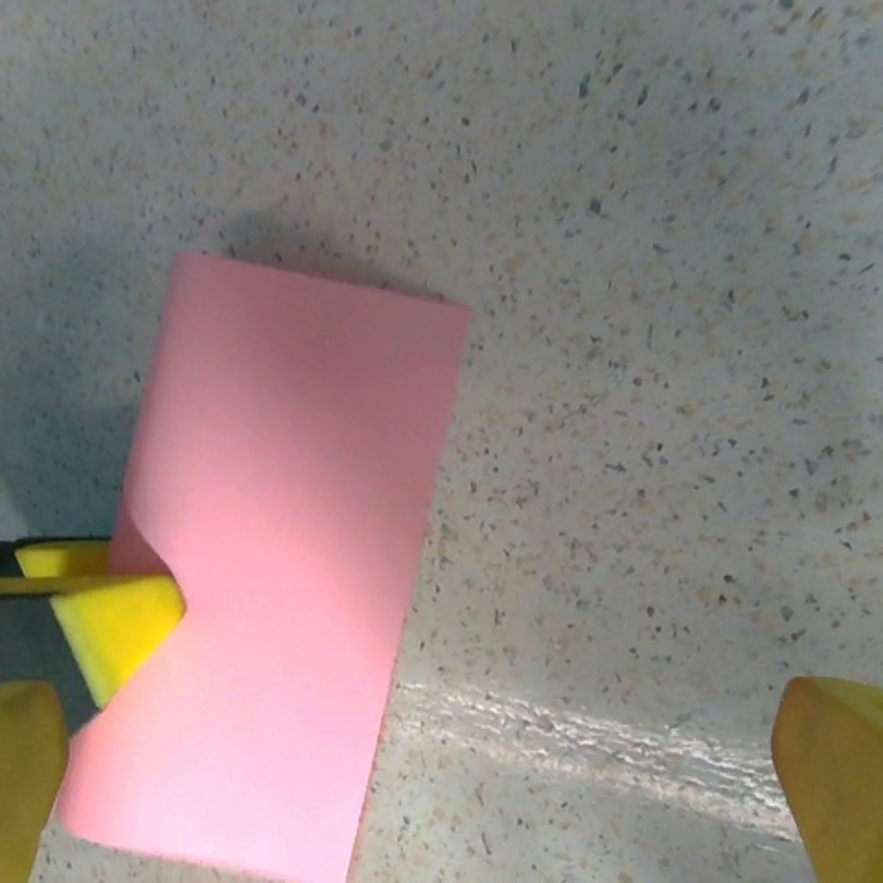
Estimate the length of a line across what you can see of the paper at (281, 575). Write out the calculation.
Physical span ~ 9.5 cm
Edges: (114, 540), (409, 602)
Span in the image = sqrt((409 - 114)**2 + (602 - 540)**2) = 301 px
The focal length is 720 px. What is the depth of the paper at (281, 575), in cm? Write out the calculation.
Depth = focal length * physical span / span in the image = 720 * 9.5 / 301 = 22.7 cm
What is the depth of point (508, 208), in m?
0.201
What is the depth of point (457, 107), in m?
0.208
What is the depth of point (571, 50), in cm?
19.0
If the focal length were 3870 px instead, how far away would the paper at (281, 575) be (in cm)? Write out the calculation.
Depth = focal length * physical span / span in the image = 3870 * 9.5 / 301 = 122.1 cm
